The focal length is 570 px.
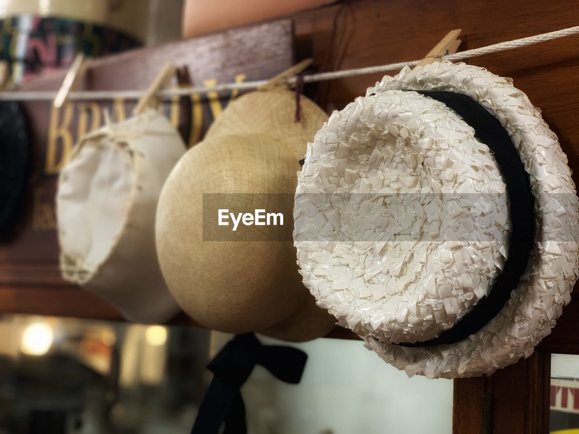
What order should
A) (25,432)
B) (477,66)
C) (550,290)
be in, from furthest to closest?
(25,432) > (477,66) > (550,290)

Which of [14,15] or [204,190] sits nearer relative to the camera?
[204,190]

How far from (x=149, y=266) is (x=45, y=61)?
0.59 metres

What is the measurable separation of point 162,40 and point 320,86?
0.62 m

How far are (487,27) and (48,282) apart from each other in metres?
0.83

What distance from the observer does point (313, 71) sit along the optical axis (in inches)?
29.5

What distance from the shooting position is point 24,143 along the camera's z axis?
108 centimetres

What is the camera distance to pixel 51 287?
102 cm

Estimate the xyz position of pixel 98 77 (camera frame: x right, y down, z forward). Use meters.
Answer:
(-0.34, -0.25, 1.02)

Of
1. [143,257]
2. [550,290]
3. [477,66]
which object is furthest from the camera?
[143,257]

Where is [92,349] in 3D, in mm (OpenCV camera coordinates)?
(-430, 289, 1245)

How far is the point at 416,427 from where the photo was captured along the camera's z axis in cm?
66

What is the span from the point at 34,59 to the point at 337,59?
0.72 metres

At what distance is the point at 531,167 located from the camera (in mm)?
457

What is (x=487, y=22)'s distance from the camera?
606 mm

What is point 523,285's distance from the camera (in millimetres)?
467

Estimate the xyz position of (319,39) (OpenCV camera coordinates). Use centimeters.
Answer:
(4, -24, 76)

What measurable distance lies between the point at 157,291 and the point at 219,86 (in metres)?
0.31

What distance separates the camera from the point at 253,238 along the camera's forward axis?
0.62m

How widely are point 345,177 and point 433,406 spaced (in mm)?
299

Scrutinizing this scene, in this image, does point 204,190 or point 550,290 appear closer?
point 550,290

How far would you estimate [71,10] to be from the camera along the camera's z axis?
1132mm
